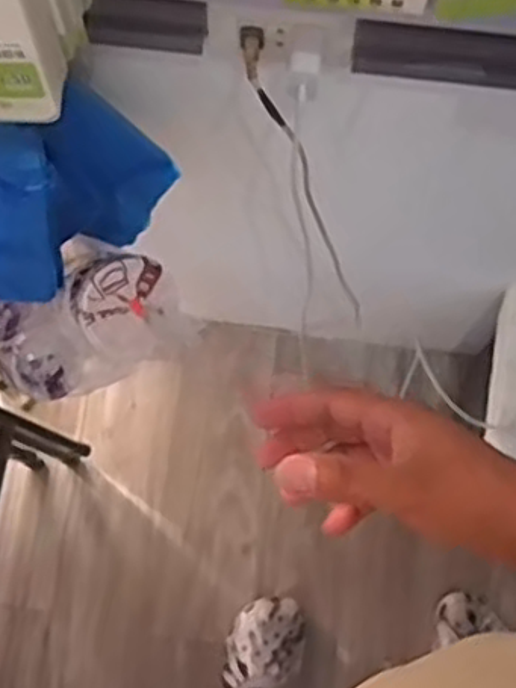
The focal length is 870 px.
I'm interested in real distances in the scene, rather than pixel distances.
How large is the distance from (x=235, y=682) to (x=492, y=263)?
702 mm

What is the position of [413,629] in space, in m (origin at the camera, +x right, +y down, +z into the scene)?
(0.230, 0.422, 1.331)

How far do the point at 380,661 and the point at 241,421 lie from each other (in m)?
0.417

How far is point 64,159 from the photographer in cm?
71.7

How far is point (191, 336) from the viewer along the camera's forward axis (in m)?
1.523

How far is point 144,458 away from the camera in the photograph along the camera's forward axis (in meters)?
1.409

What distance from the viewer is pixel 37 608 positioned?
134.6 centimetres

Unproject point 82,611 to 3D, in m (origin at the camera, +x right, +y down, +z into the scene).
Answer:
(-0.270, 0.408, 1.353)

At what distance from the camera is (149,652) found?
1340 mm

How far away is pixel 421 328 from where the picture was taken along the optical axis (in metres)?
1.375

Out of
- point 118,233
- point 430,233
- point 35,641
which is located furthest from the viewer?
point 35,641

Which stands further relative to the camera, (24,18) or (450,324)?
(450,324)

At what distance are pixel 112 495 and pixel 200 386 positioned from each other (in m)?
0.225

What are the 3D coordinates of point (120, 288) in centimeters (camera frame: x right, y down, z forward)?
(-11.1, -4.5, 69.2)

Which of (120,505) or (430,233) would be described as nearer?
(430,233)

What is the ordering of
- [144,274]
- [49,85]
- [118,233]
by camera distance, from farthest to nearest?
[118,233] > [144,274] > [49,85]

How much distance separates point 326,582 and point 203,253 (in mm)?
560

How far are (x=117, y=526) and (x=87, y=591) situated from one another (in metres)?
0.106

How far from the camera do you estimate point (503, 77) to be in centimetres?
70.2

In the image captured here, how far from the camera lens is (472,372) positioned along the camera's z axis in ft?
4.647

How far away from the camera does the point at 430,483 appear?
42.4cm

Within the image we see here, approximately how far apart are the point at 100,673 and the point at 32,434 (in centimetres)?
39.3

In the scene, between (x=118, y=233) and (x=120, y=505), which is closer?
(x=118, y=233)
